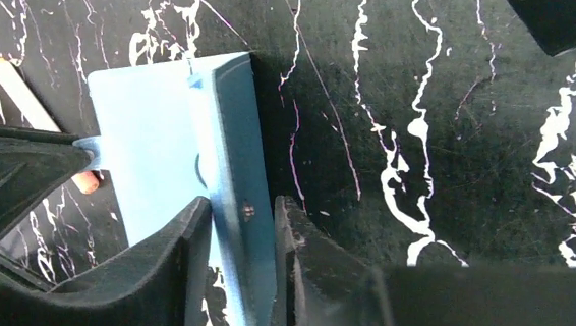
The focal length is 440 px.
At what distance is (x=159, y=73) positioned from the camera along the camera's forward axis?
0.192m

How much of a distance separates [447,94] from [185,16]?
12.1cm

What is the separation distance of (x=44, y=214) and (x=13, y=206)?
147 millimetres

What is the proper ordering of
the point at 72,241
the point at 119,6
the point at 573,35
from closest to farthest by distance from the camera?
the point at 573,35 → the point at 119,6 → the point at 72,241

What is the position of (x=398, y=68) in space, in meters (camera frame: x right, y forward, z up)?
(0.038, 0.154, 0.033)

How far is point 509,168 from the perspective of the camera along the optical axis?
14.5 cm

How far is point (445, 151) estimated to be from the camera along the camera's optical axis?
0.507 feet

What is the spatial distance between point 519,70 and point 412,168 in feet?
0.157

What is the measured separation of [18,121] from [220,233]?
0.257 metres

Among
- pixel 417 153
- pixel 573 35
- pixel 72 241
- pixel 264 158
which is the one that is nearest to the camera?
pixel 573 35

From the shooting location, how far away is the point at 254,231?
0.569 feet

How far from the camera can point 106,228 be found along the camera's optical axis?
1.004 feet

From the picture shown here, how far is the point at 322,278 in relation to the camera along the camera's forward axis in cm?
7.7

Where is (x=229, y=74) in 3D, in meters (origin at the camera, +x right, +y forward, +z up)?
(-0.022, 0.165, 0.033)

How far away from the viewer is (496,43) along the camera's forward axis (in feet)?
0.442

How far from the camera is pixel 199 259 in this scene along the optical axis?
12.0cm

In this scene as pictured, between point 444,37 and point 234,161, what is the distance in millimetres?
82

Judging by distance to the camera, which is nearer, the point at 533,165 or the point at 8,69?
the point at 533,165

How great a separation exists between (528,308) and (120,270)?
0.227ft

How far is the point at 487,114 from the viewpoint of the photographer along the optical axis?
0.469 feet

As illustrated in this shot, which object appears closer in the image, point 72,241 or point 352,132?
point 352,132

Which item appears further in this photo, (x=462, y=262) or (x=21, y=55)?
(x=21, y=55)

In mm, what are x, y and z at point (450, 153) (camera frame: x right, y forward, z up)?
(55, 154, 3)
